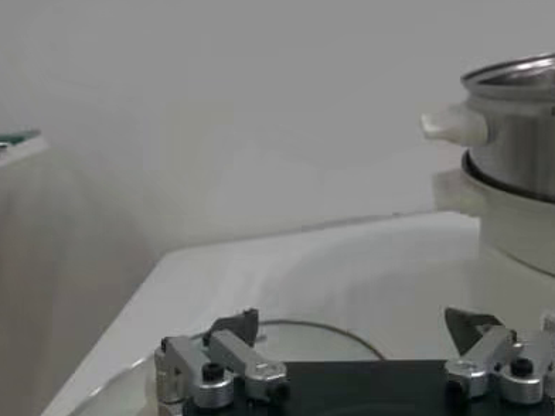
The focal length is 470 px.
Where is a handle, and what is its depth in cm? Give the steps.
Pixel: (455, 125)
Edges: (421, 125), (487, 125)
Size in pixels = 487 - 421 = 66 px
Actual size ≈ 5.0 cm
Depth = focal length * actual size / size in pixels = 470 * 5.0 / 66 = 35.6 cm
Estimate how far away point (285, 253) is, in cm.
64.7
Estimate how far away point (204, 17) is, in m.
0.622
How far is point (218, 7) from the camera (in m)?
0.618
